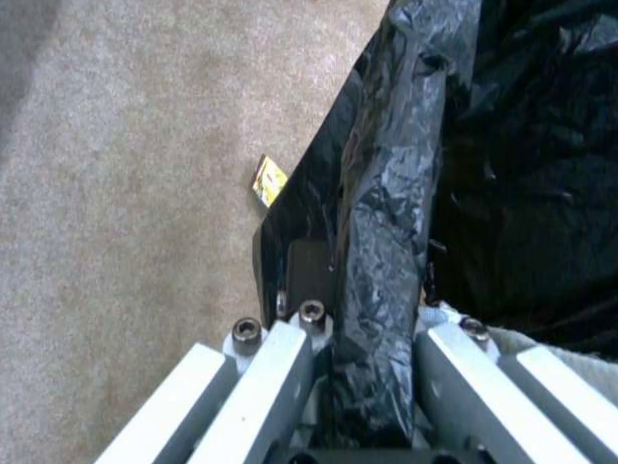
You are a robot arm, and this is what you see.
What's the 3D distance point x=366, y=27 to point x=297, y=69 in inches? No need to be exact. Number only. 9
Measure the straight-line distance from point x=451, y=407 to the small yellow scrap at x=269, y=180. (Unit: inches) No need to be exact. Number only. 21
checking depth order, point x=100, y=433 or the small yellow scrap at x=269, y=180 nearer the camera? point x=100, y=433
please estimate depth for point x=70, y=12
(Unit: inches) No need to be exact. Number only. 21
